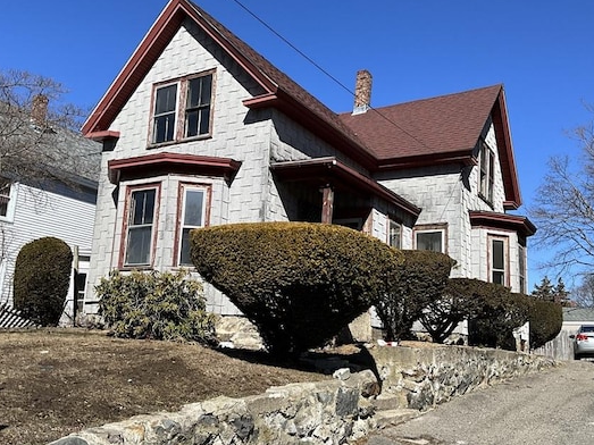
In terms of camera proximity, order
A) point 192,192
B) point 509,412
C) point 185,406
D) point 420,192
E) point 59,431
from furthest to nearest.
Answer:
point 420,192, point 192,192, point 509,412, point 185,406, point 59,431

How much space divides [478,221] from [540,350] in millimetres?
8920

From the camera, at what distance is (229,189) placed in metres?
12.9

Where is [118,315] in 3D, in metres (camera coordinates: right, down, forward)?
(-3.14, 1.63, 10.38)

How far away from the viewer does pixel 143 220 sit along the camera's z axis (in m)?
13.0

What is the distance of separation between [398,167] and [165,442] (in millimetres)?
14065

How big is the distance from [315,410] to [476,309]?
710 cm

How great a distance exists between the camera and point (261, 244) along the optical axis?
295 inches

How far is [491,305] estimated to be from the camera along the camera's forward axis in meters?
12.8

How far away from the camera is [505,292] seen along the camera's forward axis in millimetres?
13460

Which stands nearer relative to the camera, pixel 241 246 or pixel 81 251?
pixel 241 246

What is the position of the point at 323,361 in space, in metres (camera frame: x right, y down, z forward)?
(0.37, 1.98, 8.40)

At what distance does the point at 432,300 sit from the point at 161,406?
7748mm

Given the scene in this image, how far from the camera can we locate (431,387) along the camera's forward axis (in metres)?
9.84

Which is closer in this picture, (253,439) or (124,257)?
(253,439)

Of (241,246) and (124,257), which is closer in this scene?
(241,246)

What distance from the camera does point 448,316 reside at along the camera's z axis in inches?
510

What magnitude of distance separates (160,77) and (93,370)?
33.4 ft

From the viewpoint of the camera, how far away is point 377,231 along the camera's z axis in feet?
48.4

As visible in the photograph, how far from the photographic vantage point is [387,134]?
19.3 metres

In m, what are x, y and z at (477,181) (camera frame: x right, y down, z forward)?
(5.71, -1.31, 18.82)

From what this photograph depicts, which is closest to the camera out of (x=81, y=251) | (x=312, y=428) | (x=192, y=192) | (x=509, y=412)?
(x=312, y=428)

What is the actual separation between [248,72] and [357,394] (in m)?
8.08
